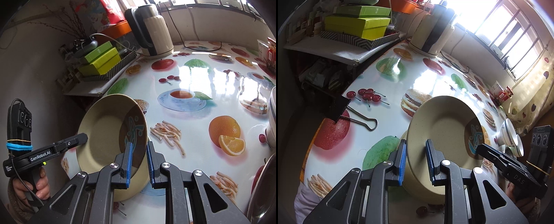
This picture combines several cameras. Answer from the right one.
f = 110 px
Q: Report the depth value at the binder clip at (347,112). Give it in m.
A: 0.155
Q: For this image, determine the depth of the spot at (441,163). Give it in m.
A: 0.078
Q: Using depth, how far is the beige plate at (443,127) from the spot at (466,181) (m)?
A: 0.096
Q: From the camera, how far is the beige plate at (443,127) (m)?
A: 0.155
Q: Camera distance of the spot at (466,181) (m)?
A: 0.065
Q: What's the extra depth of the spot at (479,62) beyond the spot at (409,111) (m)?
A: 0.362
